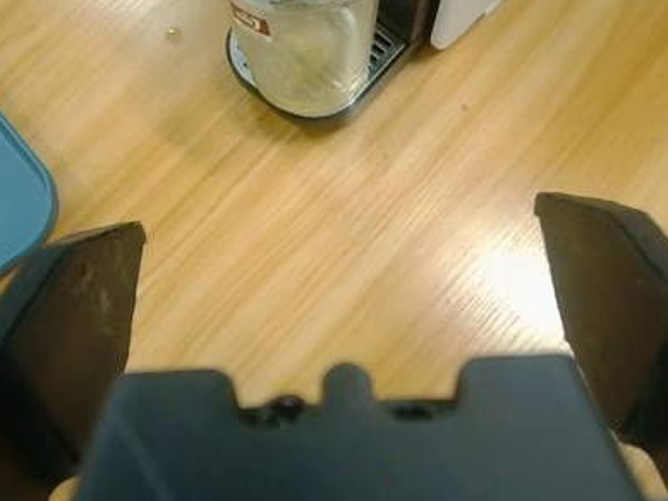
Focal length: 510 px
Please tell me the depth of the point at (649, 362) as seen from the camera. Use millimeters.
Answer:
about 78 millimeters
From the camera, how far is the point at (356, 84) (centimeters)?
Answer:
about 26.5 centimeters
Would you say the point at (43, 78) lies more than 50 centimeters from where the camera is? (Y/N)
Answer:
N
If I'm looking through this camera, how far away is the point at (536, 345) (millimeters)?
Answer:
about 269 millimeters
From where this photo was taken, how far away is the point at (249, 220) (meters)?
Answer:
about 0.284 meters
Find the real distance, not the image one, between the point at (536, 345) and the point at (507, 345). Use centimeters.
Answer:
about 1.6 centimeters
